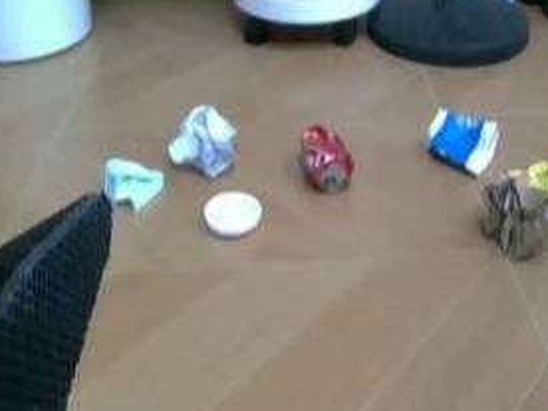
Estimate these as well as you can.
The garbage at pixel x=203, y=143 has a width of 4.2 in.
In camera coordinates, the garbage at pixel x=203, y=143 has a depth of 44.8 in.
